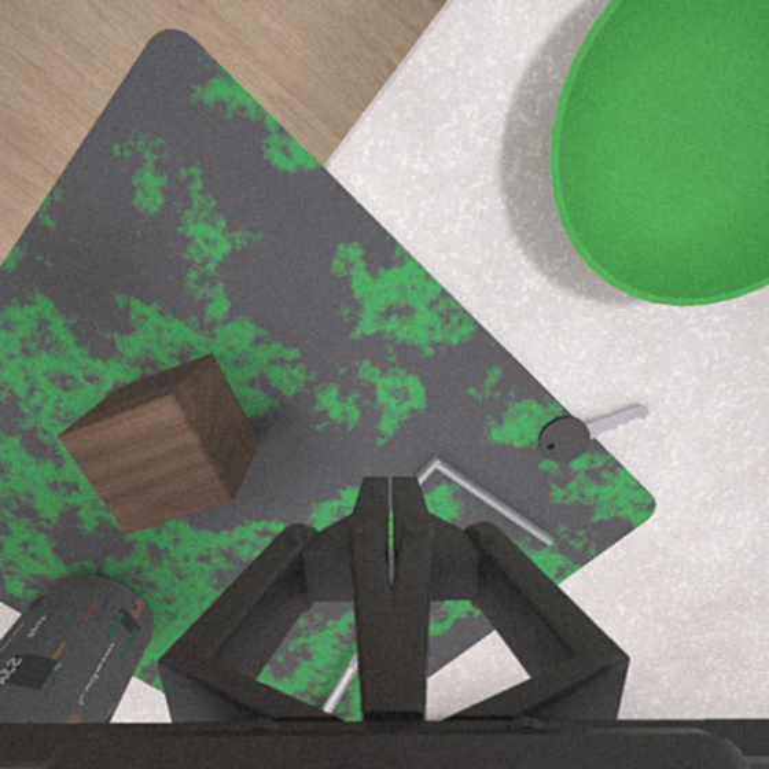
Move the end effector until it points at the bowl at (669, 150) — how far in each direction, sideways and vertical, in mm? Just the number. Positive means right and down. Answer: [+110, -94]
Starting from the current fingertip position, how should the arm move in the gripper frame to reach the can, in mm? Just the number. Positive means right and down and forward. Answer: [-147, +122, +55]
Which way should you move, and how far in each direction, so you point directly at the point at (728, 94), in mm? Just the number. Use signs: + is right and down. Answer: [+128, -113]
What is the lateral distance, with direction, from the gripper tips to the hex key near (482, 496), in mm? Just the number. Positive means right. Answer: +48
